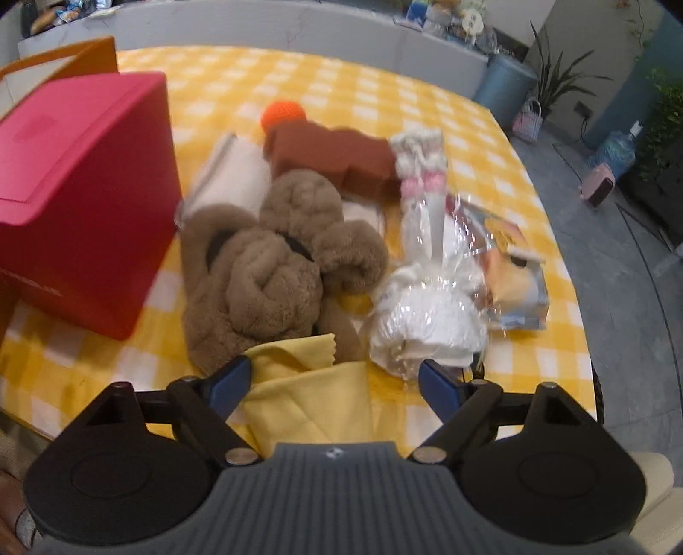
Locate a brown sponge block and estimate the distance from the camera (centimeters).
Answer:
(333,158), 22.4 centimeters

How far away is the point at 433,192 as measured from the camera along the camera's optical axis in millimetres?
216

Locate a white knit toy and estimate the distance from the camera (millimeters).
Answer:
(420, 158), 209 millimeters

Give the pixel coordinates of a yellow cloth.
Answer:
[307, 393]

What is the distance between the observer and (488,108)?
128.5 centimetres

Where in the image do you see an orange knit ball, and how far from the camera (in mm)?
[284, 112], 255 mm

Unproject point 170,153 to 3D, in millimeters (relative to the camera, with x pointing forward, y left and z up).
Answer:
(172, 109, 87)

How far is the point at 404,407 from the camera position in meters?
0.190

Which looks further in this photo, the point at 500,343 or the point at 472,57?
the point at 472,57

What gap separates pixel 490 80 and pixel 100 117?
5.481 ft

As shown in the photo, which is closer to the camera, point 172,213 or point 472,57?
point 172,213

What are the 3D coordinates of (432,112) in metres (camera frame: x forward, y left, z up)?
(0.398, -0.133, 0.256)

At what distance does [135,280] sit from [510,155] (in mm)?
484

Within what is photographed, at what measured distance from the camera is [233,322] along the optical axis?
0.491ft

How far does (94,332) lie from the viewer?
0.164 m

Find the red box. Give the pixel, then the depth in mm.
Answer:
(77,179), 93 mm

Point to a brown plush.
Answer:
(273, 264)

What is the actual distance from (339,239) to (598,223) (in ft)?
5.932

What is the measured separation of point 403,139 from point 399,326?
13.6cm

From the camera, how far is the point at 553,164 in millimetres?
1443

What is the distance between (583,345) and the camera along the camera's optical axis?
25.5 centimetres

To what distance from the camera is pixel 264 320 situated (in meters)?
0.149

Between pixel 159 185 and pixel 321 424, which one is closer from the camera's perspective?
pixel 321 424
